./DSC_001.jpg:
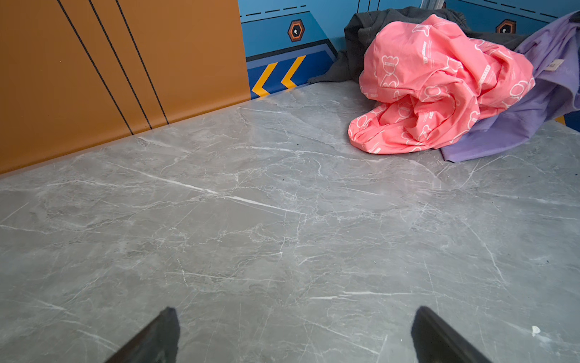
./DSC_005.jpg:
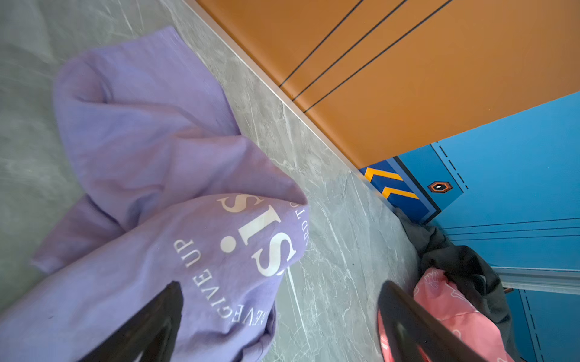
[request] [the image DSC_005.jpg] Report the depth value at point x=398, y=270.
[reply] approx. 19.0 in
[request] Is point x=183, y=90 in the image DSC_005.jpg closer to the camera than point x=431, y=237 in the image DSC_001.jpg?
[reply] yes
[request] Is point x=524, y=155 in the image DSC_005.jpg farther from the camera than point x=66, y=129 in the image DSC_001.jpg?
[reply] no
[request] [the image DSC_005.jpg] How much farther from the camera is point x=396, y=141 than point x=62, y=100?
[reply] approx. 9.5 in
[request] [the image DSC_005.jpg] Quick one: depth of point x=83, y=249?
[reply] approx. 6.1 in
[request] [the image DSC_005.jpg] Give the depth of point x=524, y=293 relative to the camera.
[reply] approx. 24.0 in
